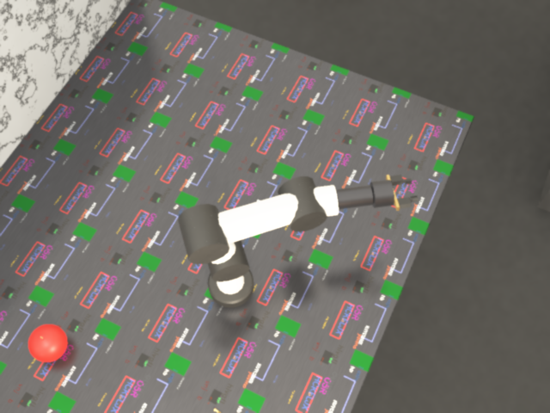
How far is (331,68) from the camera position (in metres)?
1.832

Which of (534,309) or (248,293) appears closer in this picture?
(248,293)

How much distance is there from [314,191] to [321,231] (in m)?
0.268

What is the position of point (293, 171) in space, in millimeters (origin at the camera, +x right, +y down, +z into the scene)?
(47, -89, 1680)

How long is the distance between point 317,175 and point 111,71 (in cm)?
65.7

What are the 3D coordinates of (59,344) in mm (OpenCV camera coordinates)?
(-464, 297, 1420)

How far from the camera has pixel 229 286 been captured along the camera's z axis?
1448 millimetres

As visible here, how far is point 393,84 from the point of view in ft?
8.379

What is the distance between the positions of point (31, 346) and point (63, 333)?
6.9 centimetres

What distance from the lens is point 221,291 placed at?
4.909ft

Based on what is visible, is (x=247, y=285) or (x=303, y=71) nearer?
(x=247, y=285)

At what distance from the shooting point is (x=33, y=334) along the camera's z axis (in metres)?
1.421

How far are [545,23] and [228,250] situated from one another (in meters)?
2.045

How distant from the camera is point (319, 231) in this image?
1.602 meters

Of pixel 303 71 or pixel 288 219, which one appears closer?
pixel 288 219

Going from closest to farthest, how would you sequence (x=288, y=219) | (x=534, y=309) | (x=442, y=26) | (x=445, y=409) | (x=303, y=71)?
(x=288, y=219) < (x=303, y=71) < (x=445, y=409) < (x=534, y=309) < (x=442, y=26)

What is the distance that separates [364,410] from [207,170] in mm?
890

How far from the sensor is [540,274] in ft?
7.174

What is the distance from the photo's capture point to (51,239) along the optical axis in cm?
159.8

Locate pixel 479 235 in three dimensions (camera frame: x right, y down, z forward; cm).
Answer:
(69.9, 9.9, 225.5)

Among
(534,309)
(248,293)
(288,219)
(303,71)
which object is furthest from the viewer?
(534,309)

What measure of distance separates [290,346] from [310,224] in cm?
29.6

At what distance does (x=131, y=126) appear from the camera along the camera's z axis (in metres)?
1.748
